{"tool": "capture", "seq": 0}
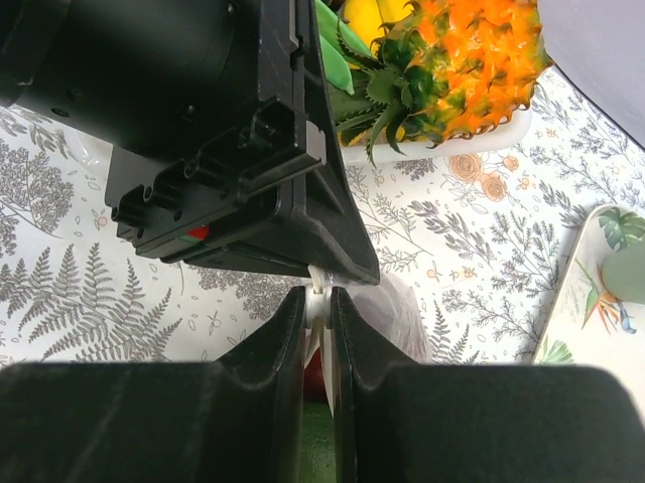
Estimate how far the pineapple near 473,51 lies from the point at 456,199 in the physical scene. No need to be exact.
Approximately 198mm.

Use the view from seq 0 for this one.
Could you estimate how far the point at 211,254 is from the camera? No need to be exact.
Approximately 129mm.

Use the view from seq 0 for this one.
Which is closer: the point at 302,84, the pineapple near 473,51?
The point at 302,84.

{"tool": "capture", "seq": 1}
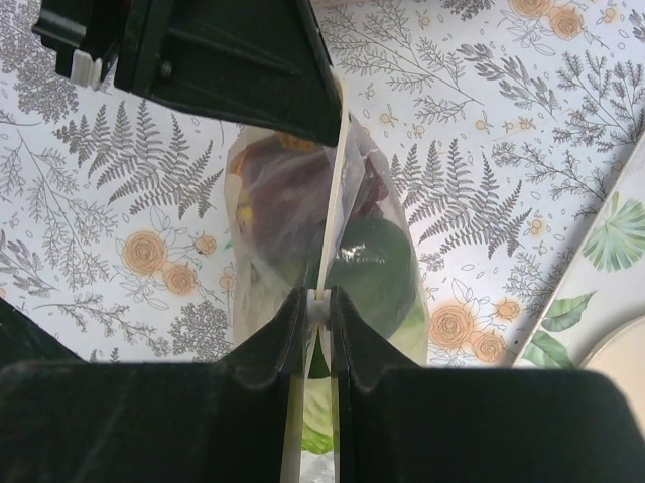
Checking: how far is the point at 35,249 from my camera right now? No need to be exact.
Approximately 360mm.

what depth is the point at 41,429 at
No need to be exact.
Approximately 31mm.

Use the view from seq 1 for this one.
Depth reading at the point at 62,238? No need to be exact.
Approximately 360mm.

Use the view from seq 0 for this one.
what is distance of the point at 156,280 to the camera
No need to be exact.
Approximately 341mm.

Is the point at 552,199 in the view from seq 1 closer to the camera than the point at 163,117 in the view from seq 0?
Nope.

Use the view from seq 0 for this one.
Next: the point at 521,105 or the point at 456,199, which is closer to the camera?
The point at 521,105.

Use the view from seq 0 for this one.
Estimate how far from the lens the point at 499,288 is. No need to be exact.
Approximately 411mm.

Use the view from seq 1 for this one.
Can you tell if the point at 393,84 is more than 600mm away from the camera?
Nope.

